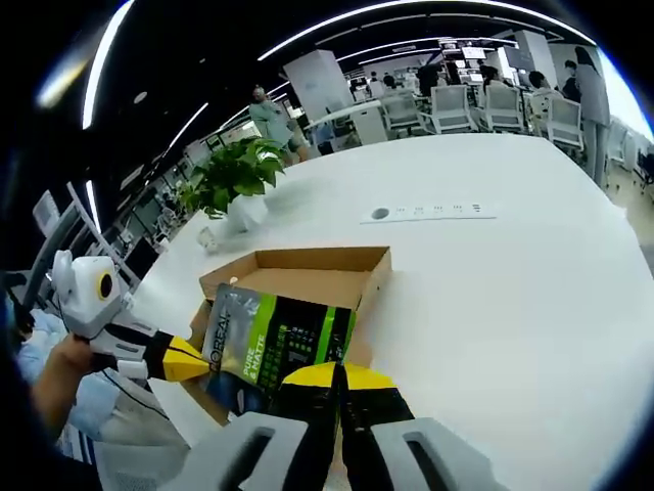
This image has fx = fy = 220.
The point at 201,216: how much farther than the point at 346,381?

121.0 cm

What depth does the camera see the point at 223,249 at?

68.2 cm

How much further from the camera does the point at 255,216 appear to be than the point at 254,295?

51.3 cm

